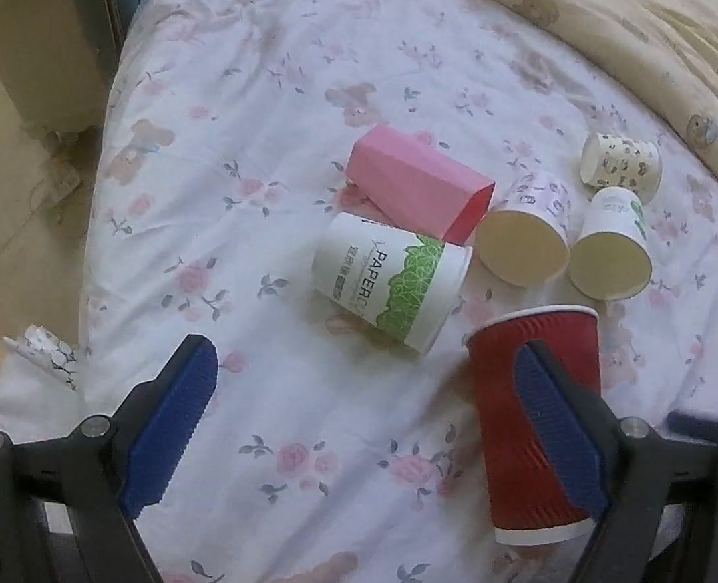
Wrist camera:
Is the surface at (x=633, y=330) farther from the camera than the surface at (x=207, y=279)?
yes
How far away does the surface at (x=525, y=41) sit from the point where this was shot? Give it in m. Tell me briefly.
Roughly 0.436 m.
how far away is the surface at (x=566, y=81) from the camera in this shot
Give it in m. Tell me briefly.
Roughly 0.411 m.
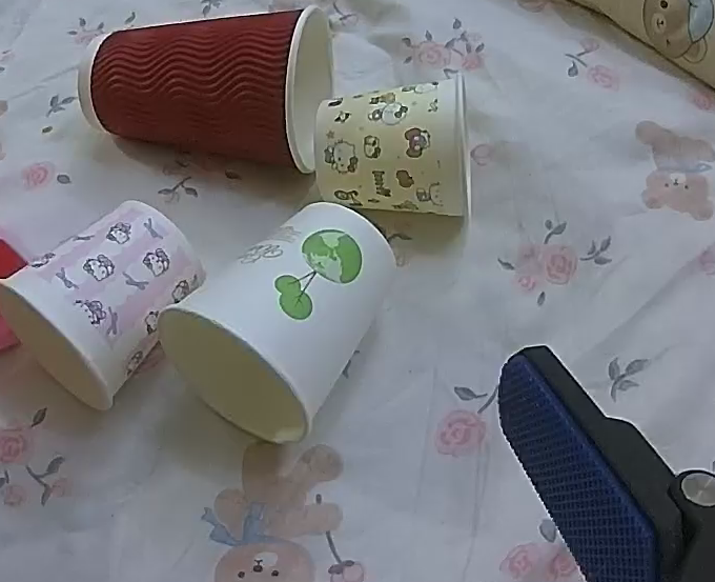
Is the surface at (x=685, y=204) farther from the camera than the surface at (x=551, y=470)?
yes
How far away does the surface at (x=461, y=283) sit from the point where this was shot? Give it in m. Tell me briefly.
Roughly 0.300 m.
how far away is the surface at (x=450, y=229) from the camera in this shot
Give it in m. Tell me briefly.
Roughly 0.316 m.
